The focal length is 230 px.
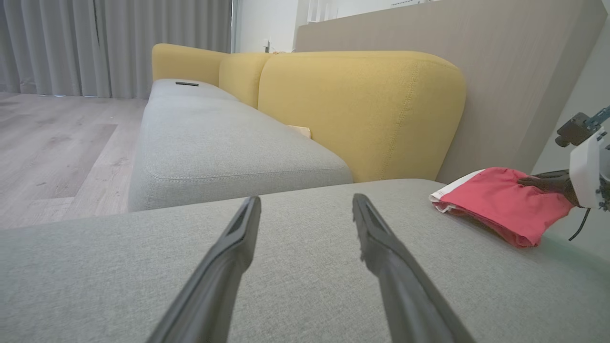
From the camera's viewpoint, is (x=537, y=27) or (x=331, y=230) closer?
(x=331, y=230)

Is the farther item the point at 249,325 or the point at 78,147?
the point at 78,147

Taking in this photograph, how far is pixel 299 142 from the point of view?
0.759m

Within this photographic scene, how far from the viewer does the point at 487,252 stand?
299 mm

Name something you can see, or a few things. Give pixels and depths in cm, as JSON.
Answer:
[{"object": "garment", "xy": [495, 205], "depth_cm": 35.0}, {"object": "yellow sofa backrest", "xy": [362, 109], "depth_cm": 73.2}]

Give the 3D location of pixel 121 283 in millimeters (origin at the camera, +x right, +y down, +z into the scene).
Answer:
(-144, 80, 177)

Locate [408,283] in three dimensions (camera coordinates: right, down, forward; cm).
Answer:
(2.8, 2.8, 6.3)

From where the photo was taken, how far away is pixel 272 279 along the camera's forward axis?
0.202 metres

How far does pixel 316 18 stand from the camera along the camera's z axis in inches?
65.79

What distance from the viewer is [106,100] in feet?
8.690

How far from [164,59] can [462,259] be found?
291.4 cm

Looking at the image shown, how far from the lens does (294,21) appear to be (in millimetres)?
1683

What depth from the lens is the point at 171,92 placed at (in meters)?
1.316

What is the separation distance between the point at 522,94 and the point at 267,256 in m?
0.824

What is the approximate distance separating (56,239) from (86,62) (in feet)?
11.989

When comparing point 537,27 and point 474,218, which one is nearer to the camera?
point 474,218

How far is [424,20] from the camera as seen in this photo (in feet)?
2.788

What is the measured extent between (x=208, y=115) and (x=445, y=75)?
0.780 meters
